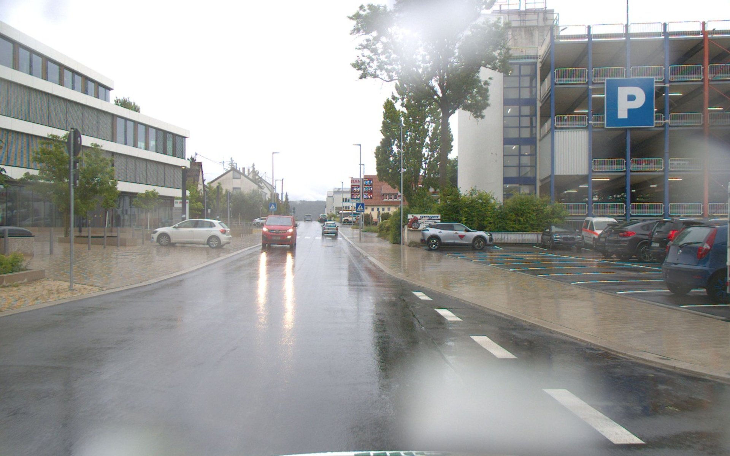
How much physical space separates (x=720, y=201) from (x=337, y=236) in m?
57.7

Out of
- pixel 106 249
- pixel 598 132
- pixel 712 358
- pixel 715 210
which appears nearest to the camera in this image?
pixel 712 358

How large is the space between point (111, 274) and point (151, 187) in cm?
6744

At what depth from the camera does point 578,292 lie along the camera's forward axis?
1355 cm

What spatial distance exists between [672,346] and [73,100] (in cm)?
6763

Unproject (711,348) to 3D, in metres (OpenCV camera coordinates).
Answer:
(4.28, 1.49, 7.73)

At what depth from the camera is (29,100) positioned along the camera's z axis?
5810 cm

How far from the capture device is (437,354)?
7342 mm

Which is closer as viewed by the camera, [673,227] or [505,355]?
[505,355]

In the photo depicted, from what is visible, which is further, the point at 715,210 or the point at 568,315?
the point at 568,315

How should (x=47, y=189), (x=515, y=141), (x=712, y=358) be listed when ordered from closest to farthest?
(x=712, y=358), (x=47, y=189), (x=515, y=141)

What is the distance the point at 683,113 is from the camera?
29.4 feet

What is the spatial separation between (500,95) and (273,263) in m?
24.1

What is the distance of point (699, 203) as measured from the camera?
8.92m

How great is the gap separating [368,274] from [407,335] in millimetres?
44611

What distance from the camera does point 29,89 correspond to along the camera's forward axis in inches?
2284

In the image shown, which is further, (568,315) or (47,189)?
(47,189)

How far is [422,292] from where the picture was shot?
14318 millimetres

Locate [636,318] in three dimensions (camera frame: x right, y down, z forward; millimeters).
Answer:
(4345, 1473, 10056)

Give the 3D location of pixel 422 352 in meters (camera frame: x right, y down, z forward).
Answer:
(0.63, 1.48, 7.47)

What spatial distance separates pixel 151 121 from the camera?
79304 millimetres

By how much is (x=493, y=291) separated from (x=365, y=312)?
38.7m

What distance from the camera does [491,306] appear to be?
1219 cm
